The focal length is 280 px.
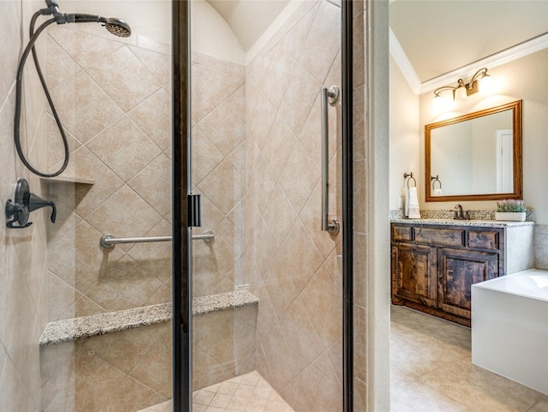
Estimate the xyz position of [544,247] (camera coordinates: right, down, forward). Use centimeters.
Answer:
(234, 36, 239)

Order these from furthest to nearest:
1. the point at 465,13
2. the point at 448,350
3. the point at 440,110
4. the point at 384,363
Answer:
1. the point at 440,110
2. the point at 465,13
3. the point at 448,350
4. the point at 384,363

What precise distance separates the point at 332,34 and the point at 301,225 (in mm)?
820

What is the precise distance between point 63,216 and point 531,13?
3673 millimetres

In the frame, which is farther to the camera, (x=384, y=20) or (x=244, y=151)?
(x=244, y=151)

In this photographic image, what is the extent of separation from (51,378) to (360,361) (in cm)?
126

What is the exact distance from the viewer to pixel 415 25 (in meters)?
2.91

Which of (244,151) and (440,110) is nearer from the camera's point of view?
(244,151)

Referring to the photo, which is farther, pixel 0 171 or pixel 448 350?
pixel 448 350

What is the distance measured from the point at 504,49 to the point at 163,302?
360 cm

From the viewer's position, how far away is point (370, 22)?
3.31ft

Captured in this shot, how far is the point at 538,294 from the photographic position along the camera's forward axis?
1742mm

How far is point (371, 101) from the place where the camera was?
3.33ft

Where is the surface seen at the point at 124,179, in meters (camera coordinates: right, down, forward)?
(-0.74, -0.13, 1.41)

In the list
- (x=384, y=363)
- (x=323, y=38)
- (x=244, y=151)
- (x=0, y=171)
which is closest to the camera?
(x=0, y=171)

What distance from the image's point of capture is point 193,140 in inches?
47.3

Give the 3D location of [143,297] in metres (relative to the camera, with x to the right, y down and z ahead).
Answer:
(-0.65, 0.46, 1.42)

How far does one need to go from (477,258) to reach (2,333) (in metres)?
2.86

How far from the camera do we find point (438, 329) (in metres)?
2.41

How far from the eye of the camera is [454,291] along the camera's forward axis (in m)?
2.46

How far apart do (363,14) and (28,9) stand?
3.78ft

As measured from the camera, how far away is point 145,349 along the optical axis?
1.34 metres

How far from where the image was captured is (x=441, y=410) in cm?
146
